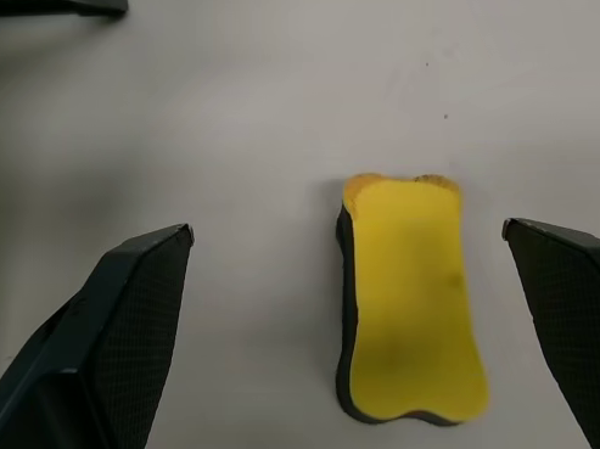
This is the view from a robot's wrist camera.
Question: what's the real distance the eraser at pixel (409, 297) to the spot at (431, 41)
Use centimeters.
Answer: 11.9 cm

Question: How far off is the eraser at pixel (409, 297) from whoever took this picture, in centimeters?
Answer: 13.6 cm

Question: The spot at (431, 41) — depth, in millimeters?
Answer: 199 mm

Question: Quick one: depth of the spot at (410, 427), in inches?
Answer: 5.5 in

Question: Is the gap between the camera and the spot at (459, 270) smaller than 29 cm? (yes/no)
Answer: yes

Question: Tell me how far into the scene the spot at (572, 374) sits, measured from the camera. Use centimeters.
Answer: 8.2 cm

